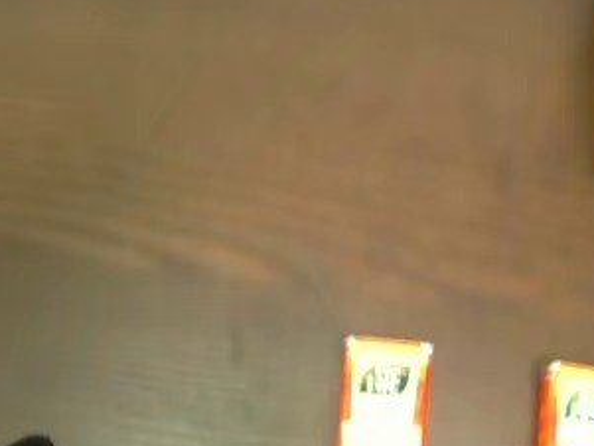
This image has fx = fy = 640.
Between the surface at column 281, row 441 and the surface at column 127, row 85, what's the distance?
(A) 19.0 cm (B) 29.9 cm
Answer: (A) 19.0 cm
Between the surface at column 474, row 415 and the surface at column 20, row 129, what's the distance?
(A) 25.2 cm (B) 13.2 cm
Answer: (A) 25.2 cm
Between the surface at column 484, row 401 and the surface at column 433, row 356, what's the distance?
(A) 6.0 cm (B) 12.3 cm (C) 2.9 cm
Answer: (C) 2.9 cm
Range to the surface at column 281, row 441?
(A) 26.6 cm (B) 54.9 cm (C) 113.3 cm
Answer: (A) 26.6 cm
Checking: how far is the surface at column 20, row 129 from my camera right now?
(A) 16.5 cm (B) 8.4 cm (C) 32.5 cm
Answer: (C) 32.5 cm
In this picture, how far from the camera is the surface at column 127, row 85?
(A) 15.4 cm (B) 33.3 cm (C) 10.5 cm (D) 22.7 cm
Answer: (B) 33.3 cm
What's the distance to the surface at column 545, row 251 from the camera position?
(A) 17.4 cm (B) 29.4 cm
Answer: (B) 29.4 cm
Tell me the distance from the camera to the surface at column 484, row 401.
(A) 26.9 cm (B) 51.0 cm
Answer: (A) 26.9 cm
